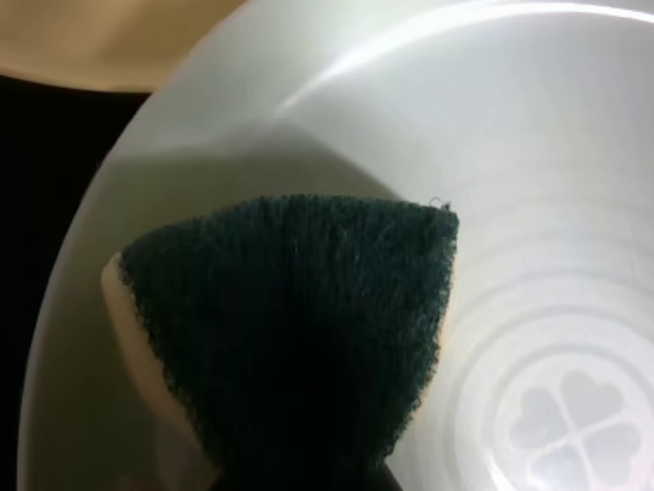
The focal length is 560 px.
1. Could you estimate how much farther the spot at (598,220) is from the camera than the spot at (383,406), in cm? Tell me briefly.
by 3.6 centimeters
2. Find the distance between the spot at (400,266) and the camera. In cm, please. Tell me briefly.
Around 8.6 centimeters.
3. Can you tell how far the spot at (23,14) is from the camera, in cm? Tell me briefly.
About 10.8 centimeters.
